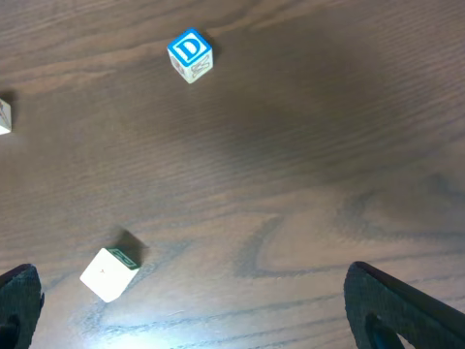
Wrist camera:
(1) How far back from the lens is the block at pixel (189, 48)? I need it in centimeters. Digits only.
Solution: 27.6
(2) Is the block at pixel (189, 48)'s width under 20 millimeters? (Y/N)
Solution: N
